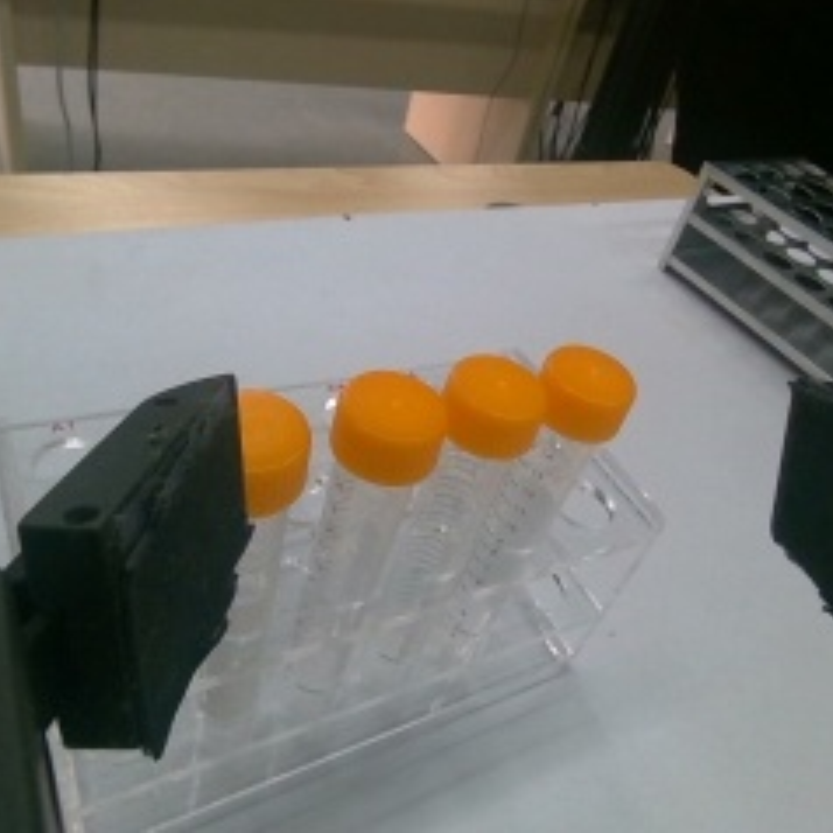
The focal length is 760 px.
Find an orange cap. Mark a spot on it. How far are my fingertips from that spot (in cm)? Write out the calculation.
Where the fingertips would meet: at (501, 426), depth: about 11.2 cm
Orange cap: at (390, 407), depth: about 13.9 cm
Forward = object depth - fingertip depth = 13.9 - 11.2 = 2.7 cm
Right of the fingertips: about -1.8 cm
Down from the fingertips: about -0.3 cm
Distance = sqrt(forward^2 + right^2 + down^2) = sqrt(2.7^2 + (-1.8)^2 + (-0.3)^2) = 3.3 cm
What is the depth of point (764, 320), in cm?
43.9
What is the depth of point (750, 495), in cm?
34.1
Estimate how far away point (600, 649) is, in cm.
25.9
